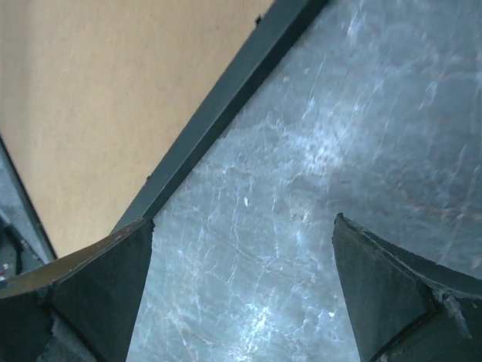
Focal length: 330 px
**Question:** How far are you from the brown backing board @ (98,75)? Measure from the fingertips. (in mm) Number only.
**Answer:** 192

